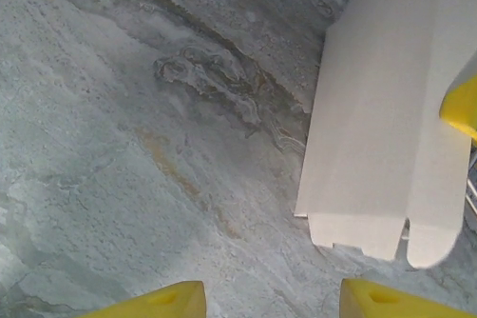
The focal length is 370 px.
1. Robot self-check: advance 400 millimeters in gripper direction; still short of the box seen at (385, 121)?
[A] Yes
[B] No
[B]
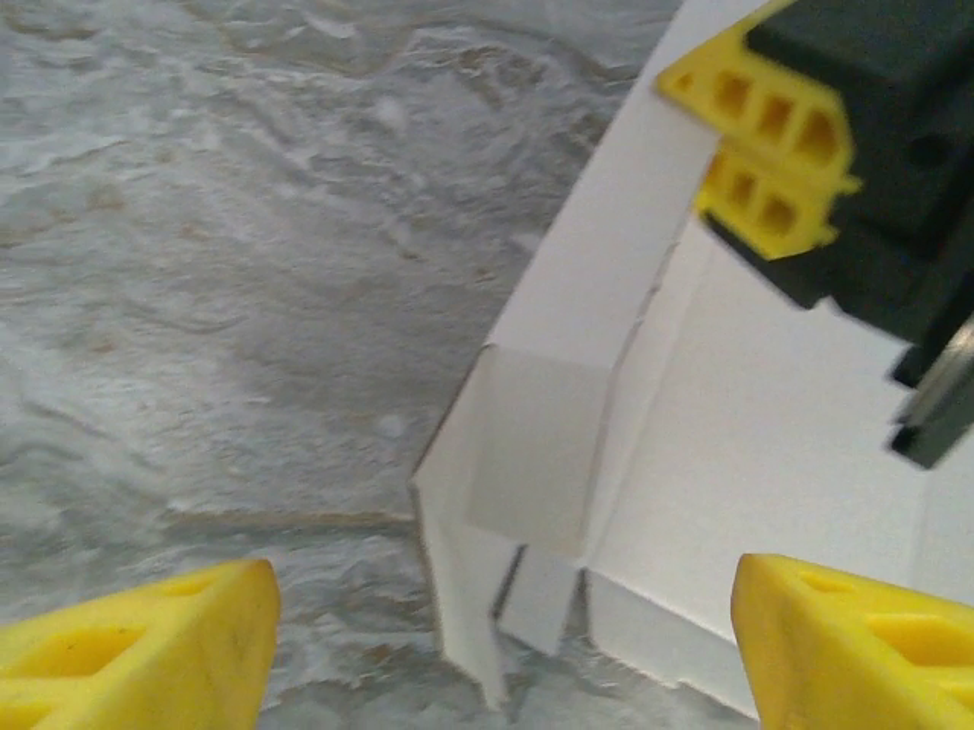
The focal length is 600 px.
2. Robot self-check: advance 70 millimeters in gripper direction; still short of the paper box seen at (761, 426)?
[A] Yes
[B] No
[A]
